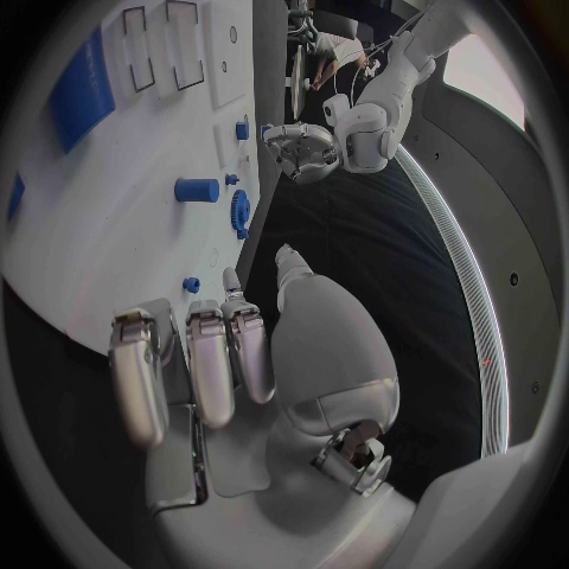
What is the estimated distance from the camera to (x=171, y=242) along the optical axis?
0.395ft

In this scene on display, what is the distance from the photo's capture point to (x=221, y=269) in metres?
0.26

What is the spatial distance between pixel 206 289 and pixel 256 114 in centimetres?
32.3

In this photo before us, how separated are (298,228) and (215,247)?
2.636ft

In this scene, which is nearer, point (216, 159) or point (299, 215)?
point (216, 159)

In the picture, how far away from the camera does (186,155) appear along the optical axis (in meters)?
0.12

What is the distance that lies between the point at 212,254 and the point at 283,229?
30.73 inches

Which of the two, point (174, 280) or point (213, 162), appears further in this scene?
point (213, 162)

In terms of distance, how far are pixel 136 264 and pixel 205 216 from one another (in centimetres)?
10.6

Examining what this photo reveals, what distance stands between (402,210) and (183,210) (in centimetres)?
175.8

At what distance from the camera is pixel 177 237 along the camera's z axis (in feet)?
0.42

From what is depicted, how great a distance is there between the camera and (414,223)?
115.0 cm

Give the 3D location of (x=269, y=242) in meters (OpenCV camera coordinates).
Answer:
(-0.060, -0.195, 0.907)

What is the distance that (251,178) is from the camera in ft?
1.09

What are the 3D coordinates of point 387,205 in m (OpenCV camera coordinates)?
(0.979, -0.580, 1.203)

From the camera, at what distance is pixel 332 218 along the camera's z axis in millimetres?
1017

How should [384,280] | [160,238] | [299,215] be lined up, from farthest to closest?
[299,215]
[384,280]
[160,238]

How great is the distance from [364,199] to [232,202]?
1.31m

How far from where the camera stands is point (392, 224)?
1.08 metres

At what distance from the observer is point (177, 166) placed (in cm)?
10.9

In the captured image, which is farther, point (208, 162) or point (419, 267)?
point (419, 267)

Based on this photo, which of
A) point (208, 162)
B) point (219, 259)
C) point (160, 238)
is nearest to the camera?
point (160, 238)

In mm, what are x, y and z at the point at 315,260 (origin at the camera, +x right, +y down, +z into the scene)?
(197, -108, 864)
